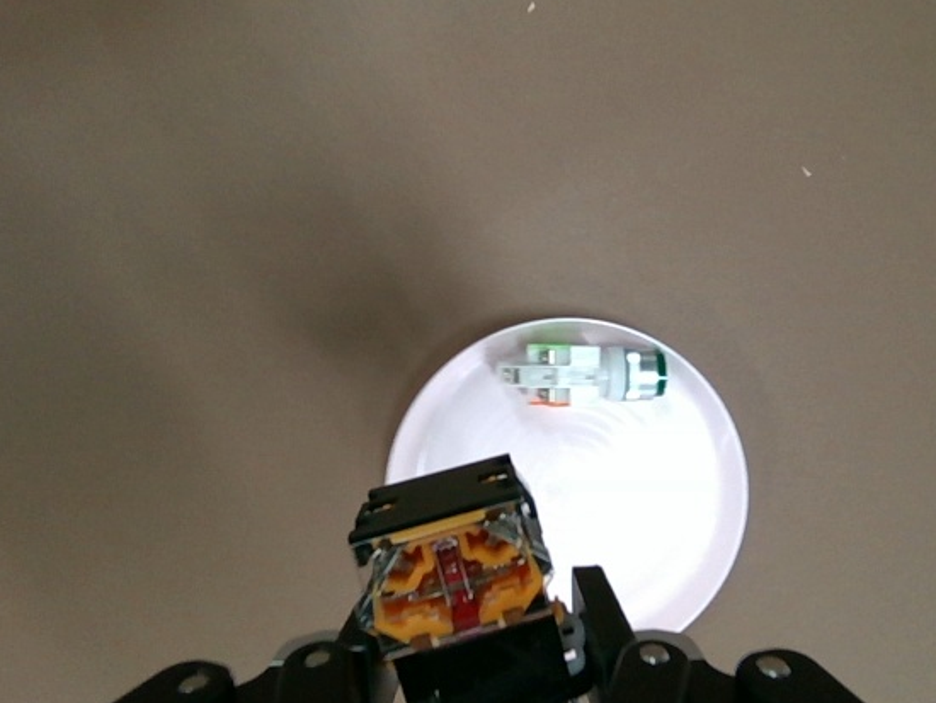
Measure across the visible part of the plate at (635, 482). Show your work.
Physical size ~ 17.9 cm
Edge pixels: (450, 361), (736, 555)
Size in the image = sqrt((736 - 450)**2 + (555 - 361)**2) = 346 px
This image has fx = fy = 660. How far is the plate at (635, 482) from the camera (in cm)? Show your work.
Distance = focal length * physical size / size in the image = 660 * 17.9 / 346 = 34.1 cm
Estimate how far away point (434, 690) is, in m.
0.126
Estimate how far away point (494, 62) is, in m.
0.337
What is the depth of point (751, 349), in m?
0.351
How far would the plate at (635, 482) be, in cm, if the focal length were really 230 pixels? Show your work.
Distance = focal length * physical size / size in the image = 230 * 17.9 / 346 = 11.9 cm
